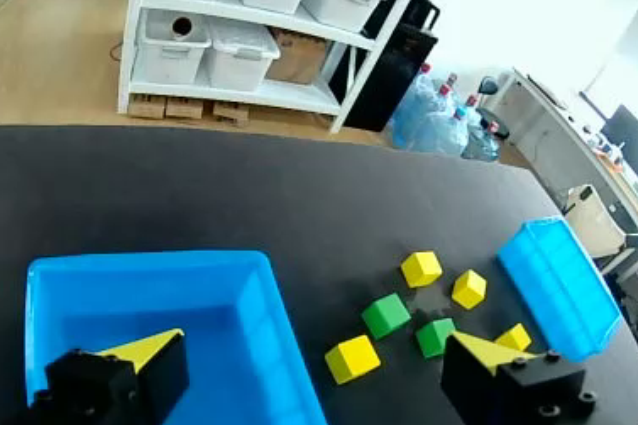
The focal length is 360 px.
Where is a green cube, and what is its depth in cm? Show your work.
Position in the image: (386, 314)
Opposite edges: (367, 326), (403, 304)
Apparent size = sqrt((403 - 367)**2 + (326 - 304)**2) = 42 px
True size ~ 4.0 cm
Depth = focal length * true size / apparent size = 360 * 4.0 / 42 = 34.3 cm
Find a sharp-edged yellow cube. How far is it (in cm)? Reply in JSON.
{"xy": [469, 292], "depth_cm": 38.5}
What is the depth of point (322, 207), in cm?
41.4
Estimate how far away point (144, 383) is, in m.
0.078
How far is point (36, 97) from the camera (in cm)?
124.0
